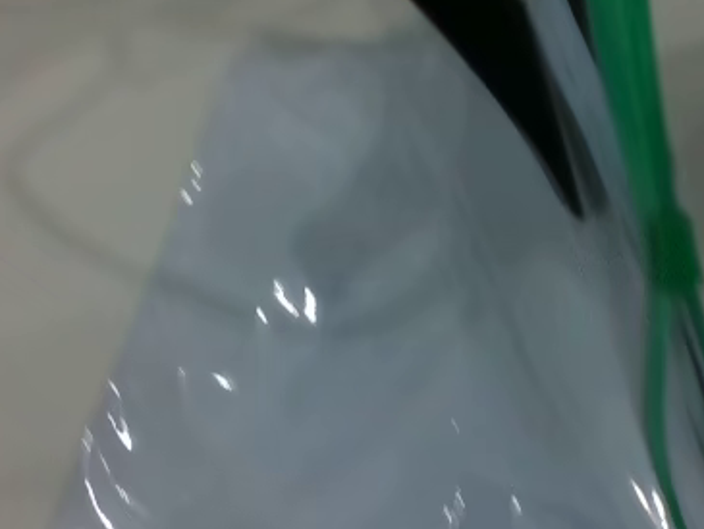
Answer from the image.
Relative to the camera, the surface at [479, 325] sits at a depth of 30 cm.
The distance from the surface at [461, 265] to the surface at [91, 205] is 11 cm.
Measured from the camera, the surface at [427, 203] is 32 cm away.
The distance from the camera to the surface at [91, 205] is 35 cm.
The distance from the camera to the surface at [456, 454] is 29 cm.
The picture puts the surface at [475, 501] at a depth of 28 cm.
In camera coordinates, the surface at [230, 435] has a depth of 31 cm.
